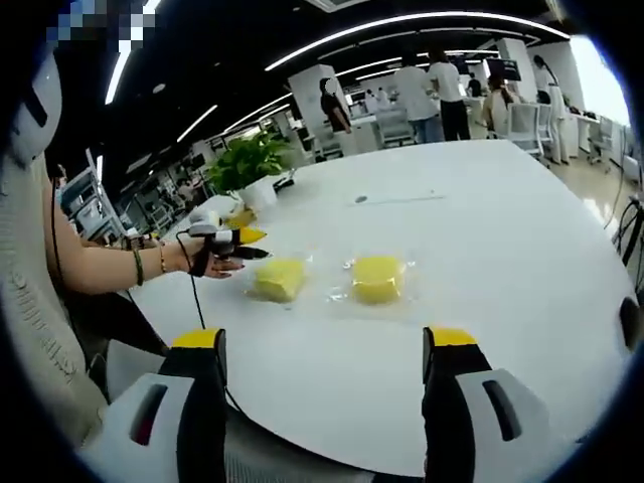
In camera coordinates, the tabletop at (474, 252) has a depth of 31.1 centimetres.
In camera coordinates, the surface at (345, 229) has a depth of 52.6 centimetres.
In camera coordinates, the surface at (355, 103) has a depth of 492.2 centimetres.
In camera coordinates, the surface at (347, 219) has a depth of 56.3 centimetres.
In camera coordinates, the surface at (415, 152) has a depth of 86.4 centimetres.
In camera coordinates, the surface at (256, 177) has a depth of 79.9 centimetres.
